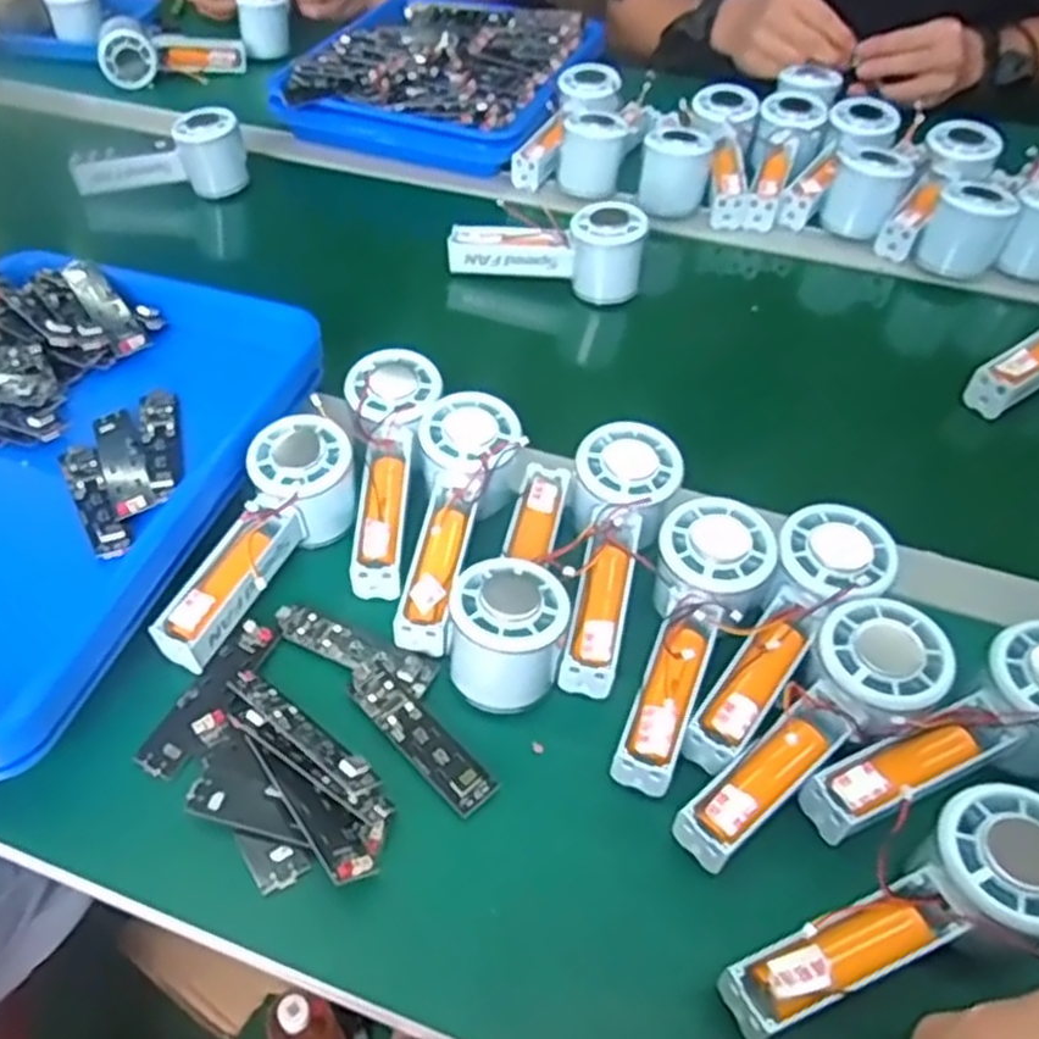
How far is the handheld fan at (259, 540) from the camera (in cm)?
49.6
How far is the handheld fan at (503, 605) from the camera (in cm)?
47.9
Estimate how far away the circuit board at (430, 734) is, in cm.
44.5
